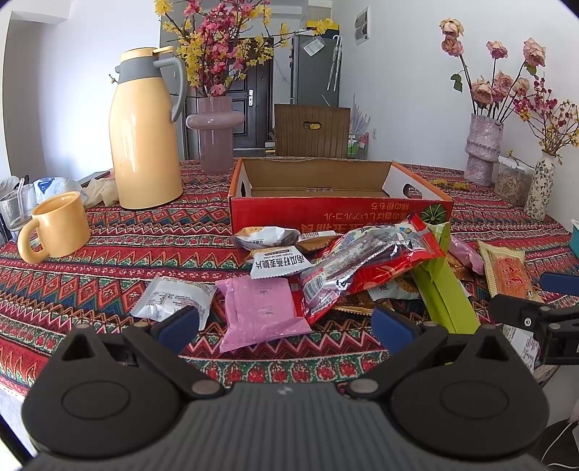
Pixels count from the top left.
depth of pixel (280, 118)
I need it in cm. Just the number.
Answer:
129.2
Depth of pixel (66, 185) from the viewer in cm? Just the number.
Answer:
39.1
What is the distance between the camera and pixel (457, 344) in cm? Just the number.
Answer:
7.6
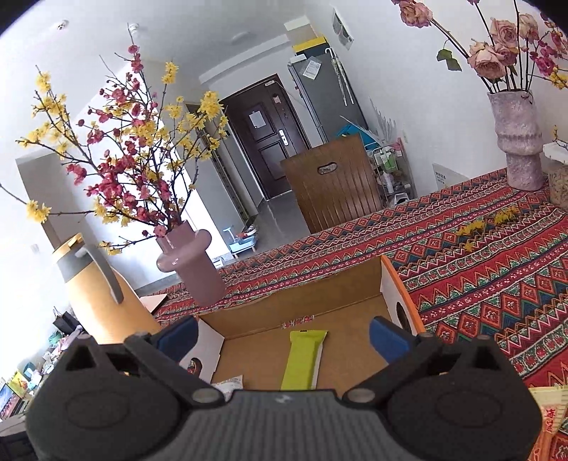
depth of pixel (86, 250)
I need it in cm. Just the number.
Answer:
35.8
Depth of pixel (114, 229) from the viewer in cm? Just the number.
Answer:
308.1
What is the distance between the camera and pixel (473, 90) in cm? Just the number.
Answer:
61.6
